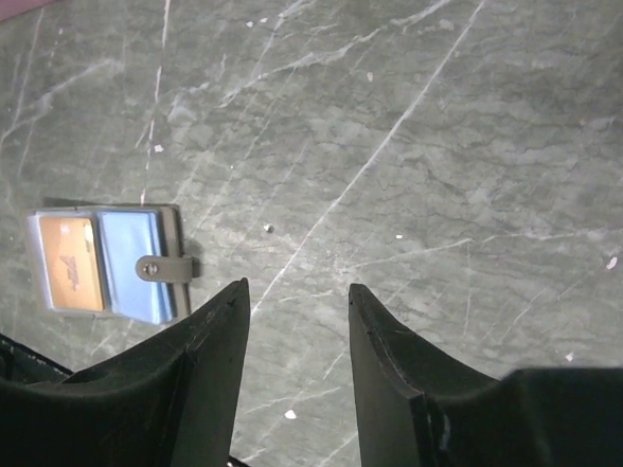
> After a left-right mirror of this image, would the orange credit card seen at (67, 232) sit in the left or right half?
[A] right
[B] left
A
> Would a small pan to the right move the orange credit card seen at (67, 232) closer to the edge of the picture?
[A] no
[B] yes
B
